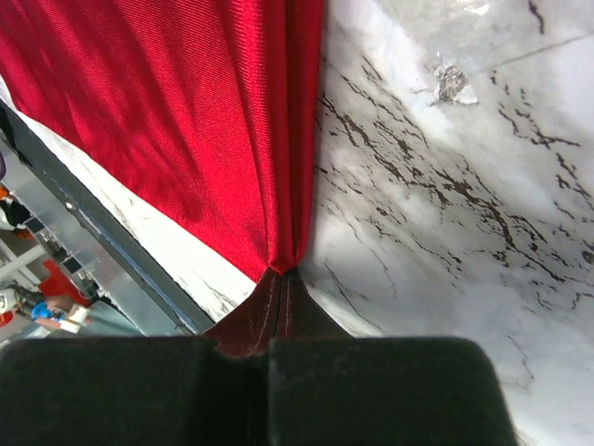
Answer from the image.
Input: Let me check the distance from the spot at pixel (413, 203) to the spot at pixel (6, 133). Measure in centimetres. Digits only.
Output: 43.0
Input: Who's closer to the camera, the spot at pixel (6, 133) or the spot at pixel (252, 344)?
Output: spot at pixel (252, 344)
Input: How far away does the spot at pixel (354, 128) sit from the point where this was shot? Measure in centimetres. Digits only.
Output: 8.5
Input: Which has the larger distance to the camera, the spot at pixel (413, 203) or the spot at pixel (191, 287)?
Output: spot at pixel (191, 287)
Input: Figure out whether the spot at pixel (386, 414) or the spot at pixel (439, 321) is nearer the camera.
Output: spot at pixel (386, 414)
Input: I'm wondering how far the spot at pixel (191, 287) is from the spot at pixel (386, 414). Measure in centimetres. Digits only.
Output: 26.8
